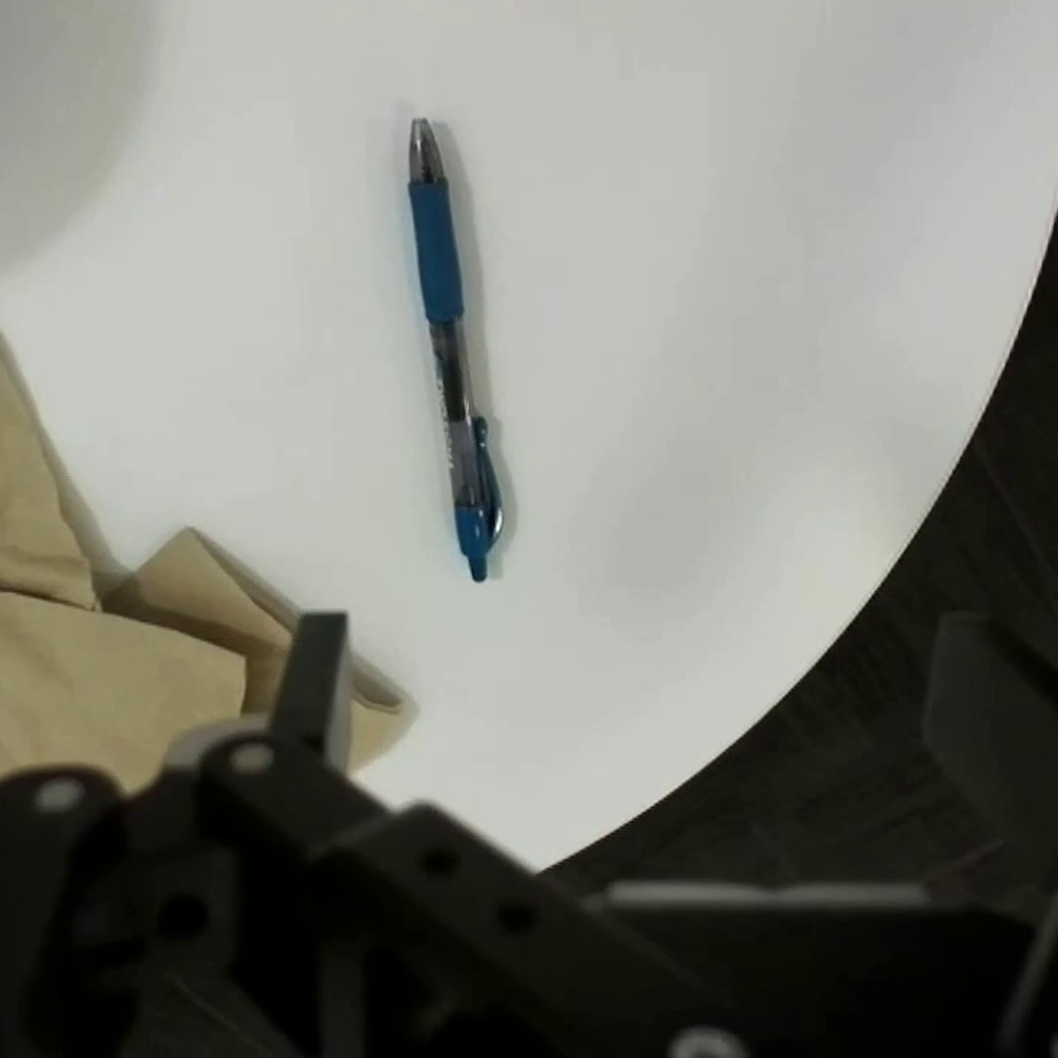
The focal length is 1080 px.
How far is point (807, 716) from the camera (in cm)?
126.6
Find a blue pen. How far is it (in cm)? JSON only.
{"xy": [448, 350], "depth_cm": 31.6}
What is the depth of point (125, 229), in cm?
30.5
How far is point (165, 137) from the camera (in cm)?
29.4
